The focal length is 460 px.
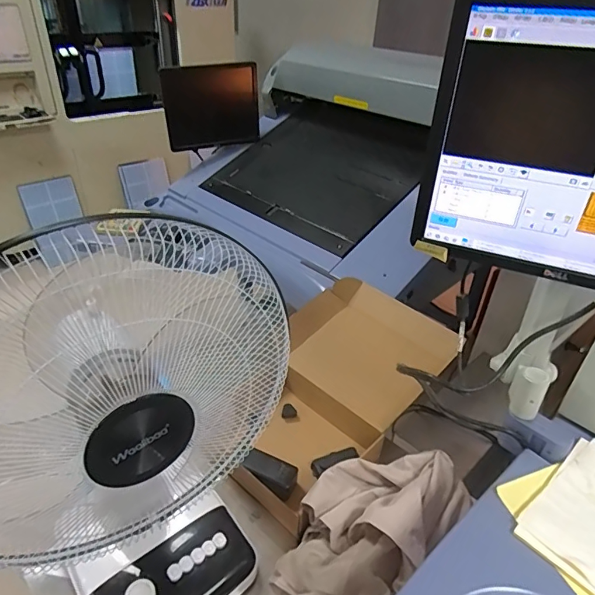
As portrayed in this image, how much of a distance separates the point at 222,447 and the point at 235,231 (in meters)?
1.07

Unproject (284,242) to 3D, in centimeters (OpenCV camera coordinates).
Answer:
(-4.5, -18.9, 156.0)

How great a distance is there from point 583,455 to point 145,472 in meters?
0.63

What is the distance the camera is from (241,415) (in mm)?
727

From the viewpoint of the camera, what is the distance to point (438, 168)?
57.5 centimetres

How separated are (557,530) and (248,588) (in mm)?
495

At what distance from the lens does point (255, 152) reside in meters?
1.89

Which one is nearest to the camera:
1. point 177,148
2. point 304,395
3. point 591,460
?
point 591,460

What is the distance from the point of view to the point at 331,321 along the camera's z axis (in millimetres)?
1232

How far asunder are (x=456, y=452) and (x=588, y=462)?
58.4cm

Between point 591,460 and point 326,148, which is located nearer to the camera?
point 591,460

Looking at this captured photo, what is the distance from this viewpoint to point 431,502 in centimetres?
79.4

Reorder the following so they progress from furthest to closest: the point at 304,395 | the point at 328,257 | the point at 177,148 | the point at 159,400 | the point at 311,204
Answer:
the point at 177,148, the point at 311,204, the point at 328,257, the point at 304,395, the point at 159,400

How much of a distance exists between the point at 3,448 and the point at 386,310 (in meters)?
0.96

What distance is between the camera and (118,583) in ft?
2.38

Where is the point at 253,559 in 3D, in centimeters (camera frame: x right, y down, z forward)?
(-7.5, 44.8, 78.0)

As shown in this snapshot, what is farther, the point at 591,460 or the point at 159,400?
the point at 591,460

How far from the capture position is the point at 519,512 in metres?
0.61

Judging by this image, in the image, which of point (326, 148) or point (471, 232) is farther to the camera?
point (326, 148)

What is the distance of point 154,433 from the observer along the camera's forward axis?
52.9cm

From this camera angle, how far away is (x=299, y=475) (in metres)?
0.96

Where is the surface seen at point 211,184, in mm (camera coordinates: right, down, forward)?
(-338, -444, 1800)
